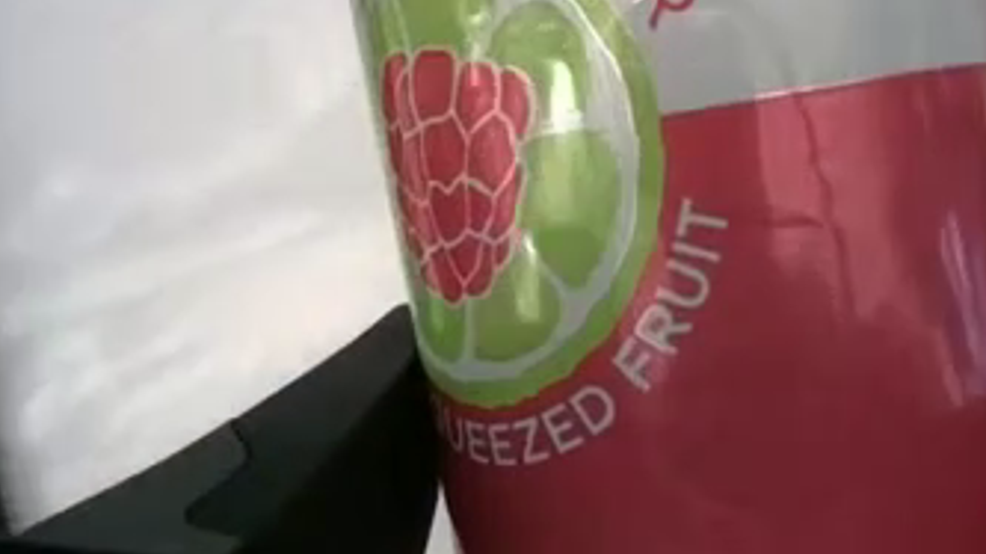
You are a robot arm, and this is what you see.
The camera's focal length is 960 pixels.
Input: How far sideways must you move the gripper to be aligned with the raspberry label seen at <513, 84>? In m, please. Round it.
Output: 0.02 meters left
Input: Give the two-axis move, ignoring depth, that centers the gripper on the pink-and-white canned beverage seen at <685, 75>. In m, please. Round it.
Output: 0.01 meters left and 0.04 meters up
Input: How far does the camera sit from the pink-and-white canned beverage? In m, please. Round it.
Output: 0.07 meters
